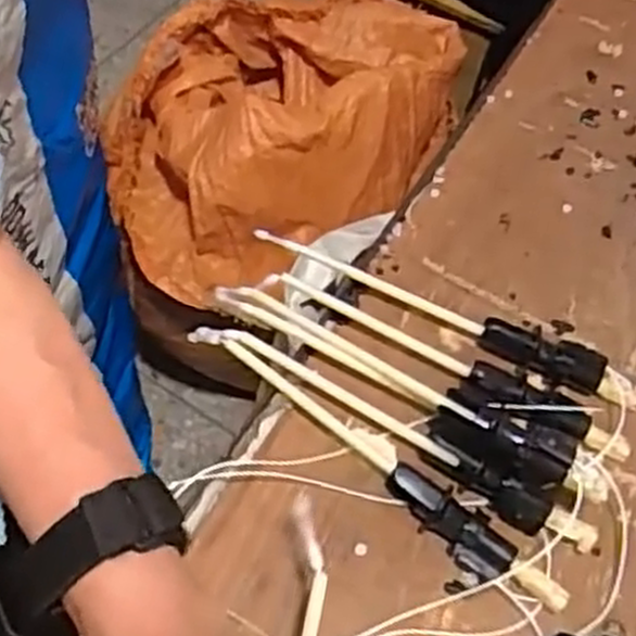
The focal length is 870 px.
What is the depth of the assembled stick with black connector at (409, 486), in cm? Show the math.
Endpoints: (211, 329), (555, 610)
Physical size ≈ 22.3 cm
Size in the image = √((555 - 211)² + (610 - 329)²) = 444 px
Distance from the camera = focal length × physical size / size in the image = 870 × 22.3 / 444 = 43.7 cm
